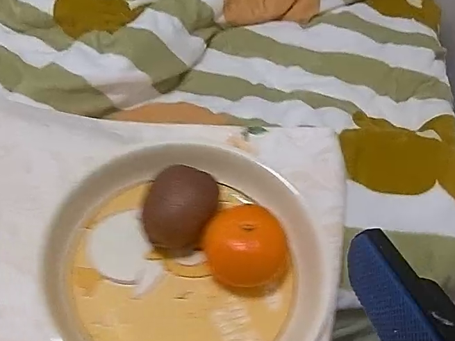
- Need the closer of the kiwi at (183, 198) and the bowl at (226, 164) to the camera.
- The kiwi.
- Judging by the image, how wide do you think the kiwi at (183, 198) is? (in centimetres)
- About 4.5 cm across.
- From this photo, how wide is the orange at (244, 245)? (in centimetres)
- About 5.3 cm across.
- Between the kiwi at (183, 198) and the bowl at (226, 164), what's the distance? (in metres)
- Around 0.058 m, point to point.
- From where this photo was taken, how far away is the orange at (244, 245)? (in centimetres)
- The orange at (244, 245) sits about 25.8 cm away.
